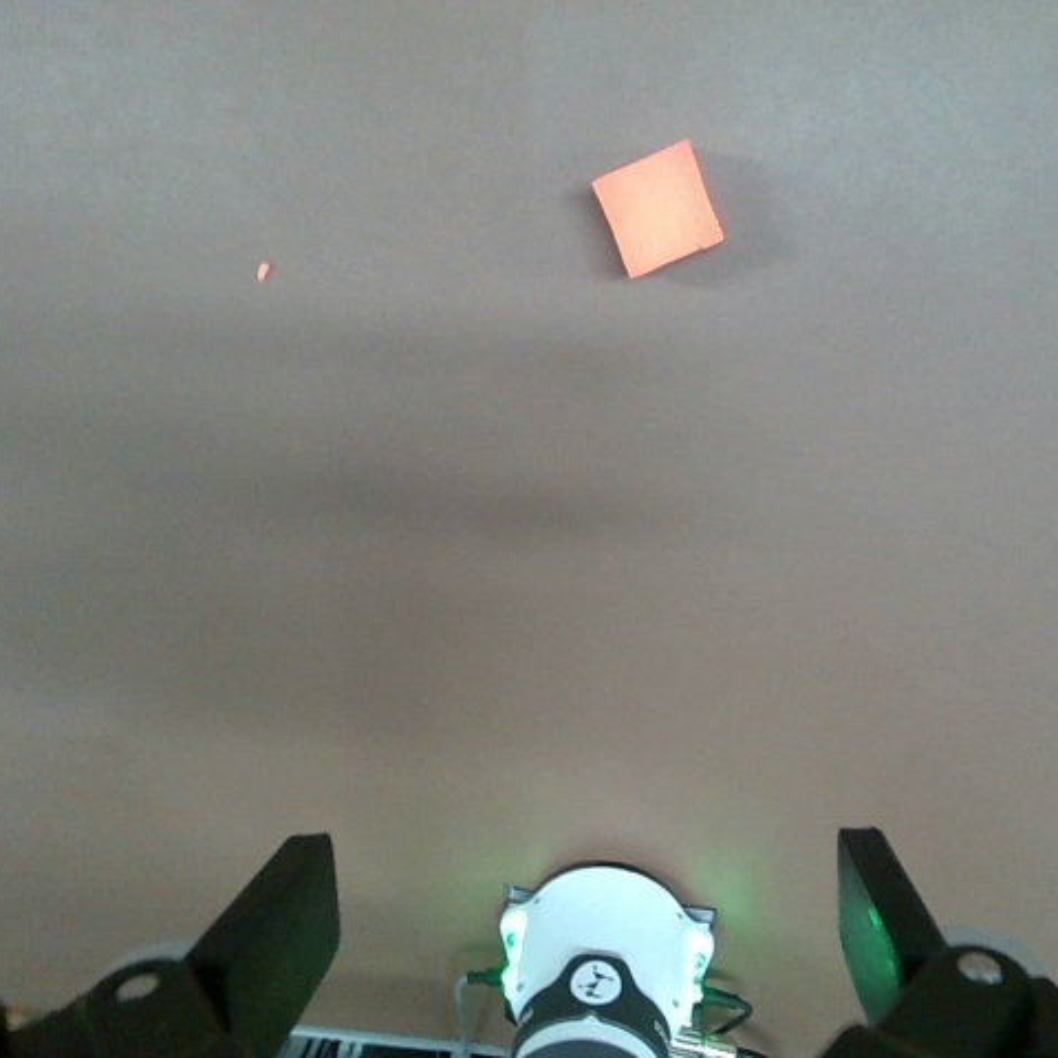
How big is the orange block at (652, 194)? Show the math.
True span ≈ 6.2 cm
Endpoints: (638, 160), (679, 259)
Span in the image = √((679 − 638)² + (259 − 160)²) = 107 px
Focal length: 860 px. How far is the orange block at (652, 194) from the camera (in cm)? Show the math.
Distance from the camera = focal length × true span / span in the image = 860 × 6.2 / 107 = 49.8 cm
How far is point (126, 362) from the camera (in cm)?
60.8
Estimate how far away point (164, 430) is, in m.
0.625
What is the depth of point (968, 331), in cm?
56.0
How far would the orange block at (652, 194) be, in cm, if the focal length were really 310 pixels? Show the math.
Distance from the camera = focal length × true span / span in the image = 310 × 6.2 / 107 = 18.0 cm
